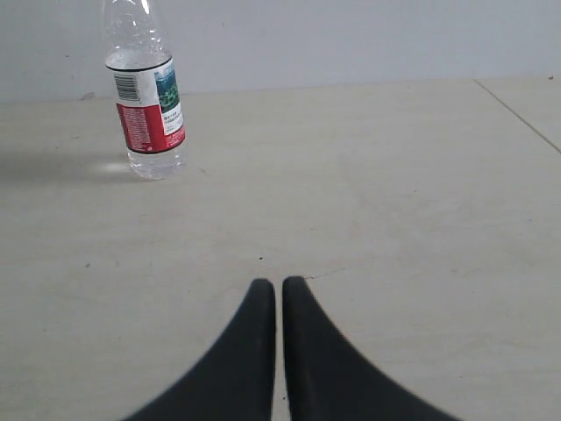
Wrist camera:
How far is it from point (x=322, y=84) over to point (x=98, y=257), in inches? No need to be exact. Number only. 17
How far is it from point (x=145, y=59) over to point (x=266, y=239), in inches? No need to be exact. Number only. 8
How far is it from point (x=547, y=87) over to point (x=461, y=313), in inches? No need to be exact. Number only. 19
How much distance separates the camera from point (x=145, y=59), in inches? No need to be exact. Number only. 16
